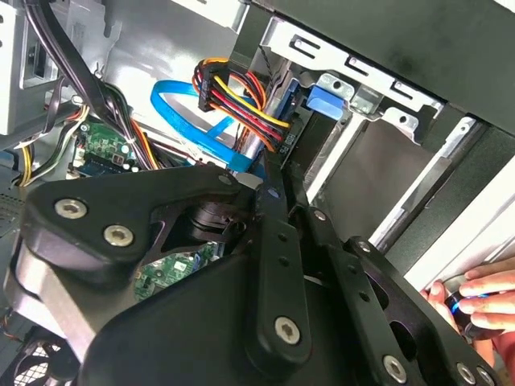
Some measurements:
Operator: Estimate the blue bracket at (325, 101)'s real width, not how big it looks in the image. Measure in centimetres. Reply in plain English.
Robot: The blue bracket at (325, 101) is approximately 1.0 centimetres in width.
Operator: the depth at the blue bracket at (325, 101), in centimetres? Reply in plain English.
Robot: The blue bracket at (325, 101) sits 14.6 centimetres from the camera.
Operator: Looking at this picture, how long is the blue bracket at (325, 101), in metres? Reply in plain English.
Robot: Tip to tip, the blue bracket at (325, 101) measures about 0.017 metres.
